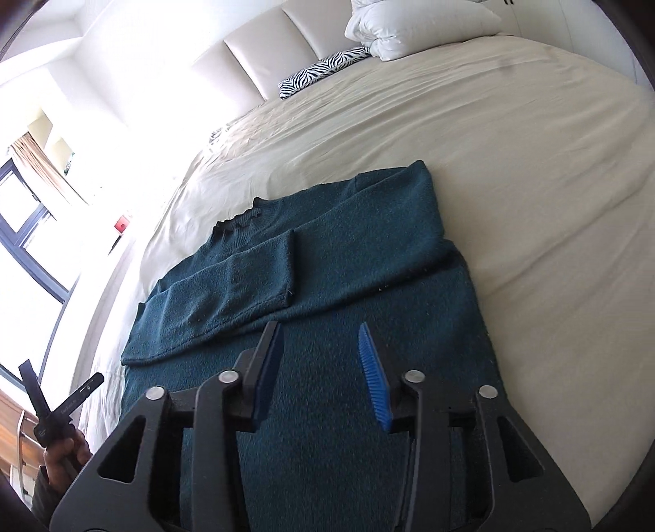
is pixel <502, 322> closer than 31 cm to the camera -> Yes
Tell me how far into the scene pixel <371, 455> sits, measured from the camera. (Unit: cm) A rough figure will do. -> About 12 cm
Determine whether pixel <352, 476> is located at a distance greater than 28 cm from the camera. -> No
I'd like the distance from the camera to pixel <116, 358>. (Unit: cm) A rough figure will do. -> About 32 cm
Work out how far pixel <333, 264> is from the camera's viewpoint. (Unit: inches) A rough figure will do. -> About 9 in
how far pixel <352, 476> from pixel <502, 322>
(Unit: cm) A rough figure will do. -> About 13 cm
